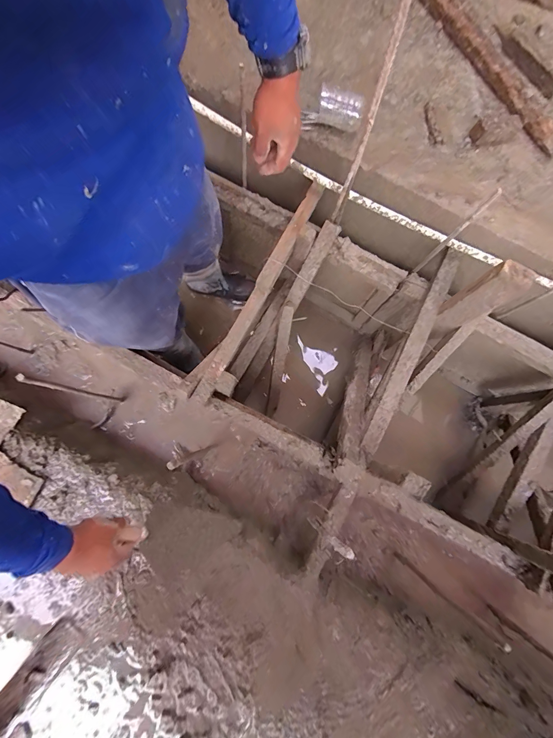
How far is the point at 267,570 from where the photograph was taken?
736 millimetres

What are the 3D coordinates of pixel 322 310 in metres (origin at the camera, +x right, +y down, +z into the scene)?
(0.194, -0.243, 1.363)

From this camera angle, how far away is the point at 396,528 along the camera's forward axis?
0.893 metres

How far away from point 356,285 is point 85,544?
0.948 meters

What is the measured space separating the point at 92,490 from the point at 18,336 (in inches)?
20.91

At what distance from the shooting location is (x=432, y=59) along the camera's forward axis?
921mm

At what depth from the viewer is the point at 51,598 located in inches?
26.80

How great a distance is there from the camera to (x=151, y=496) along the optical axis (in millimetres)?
766

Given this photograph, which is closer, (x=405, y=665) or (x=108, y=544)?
(x=108, y=544)

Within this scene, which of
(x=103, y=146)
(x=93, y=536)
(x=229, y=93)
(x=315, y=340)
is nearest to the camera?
(x=103, y=146)

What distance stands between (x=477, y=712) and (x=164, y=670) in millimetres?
667

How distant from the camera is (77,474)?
2.464ft

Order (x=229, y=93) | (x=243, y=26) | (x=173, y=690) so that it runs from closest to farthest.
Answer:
(x=243, y=26) < (x=173, y=690) < (x=229, y=93)

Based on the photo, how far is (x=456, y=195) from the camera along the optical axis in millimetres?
873

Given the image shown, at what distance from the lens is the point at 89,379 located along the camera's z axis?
932 mm

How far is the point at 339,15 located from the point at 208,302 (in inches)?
37.94

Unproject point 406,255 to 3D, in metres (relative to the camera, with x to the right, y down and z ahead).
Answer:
(0.407, -0.355, 1.018)

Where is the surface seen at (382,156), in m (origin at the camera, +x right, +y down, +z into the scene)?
(0.280, -0.562, 0.860)

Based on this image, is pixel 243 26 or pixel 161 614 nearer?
pixel 243 26

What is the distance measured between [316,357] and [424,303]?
558mm

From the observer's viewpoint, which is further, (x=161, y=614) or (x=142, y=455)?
(x=142, y=455)

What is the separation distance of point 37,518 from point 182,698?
553 mm

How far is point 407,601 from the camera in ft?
2.798
